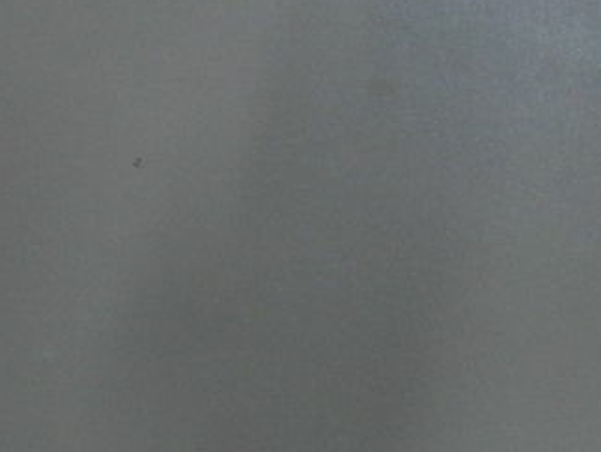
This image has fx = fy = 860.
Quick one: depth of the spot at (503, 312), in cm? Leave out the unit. 36.2
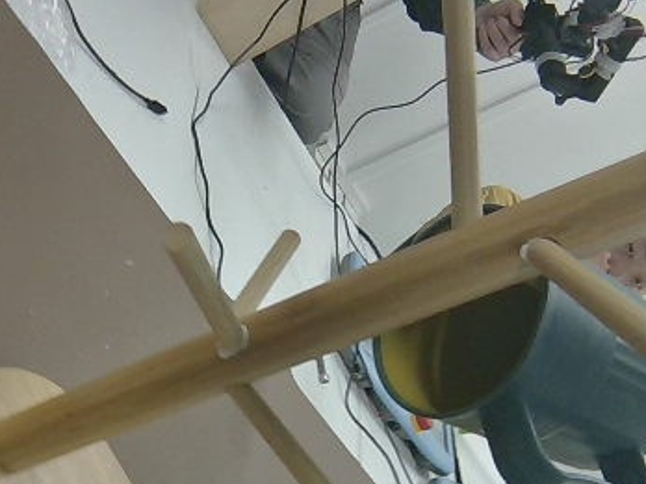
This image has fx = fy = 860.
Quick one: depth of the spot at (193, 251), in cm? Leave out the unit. 25.4
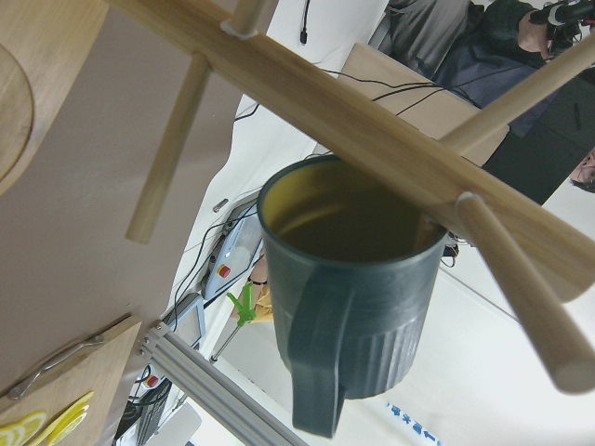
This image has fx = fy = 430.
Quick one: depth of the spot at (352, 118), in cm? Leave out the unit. 15.8
